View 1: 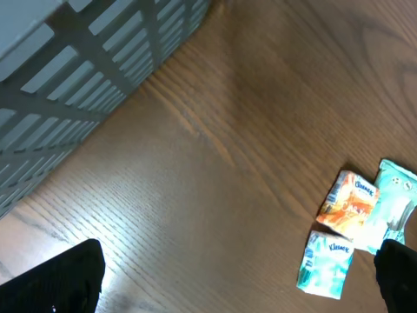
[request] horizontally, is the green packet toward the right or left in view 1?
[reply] right
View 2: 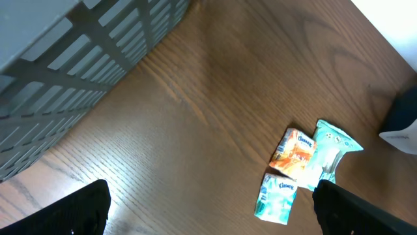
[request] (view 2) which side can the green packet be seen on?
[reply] right
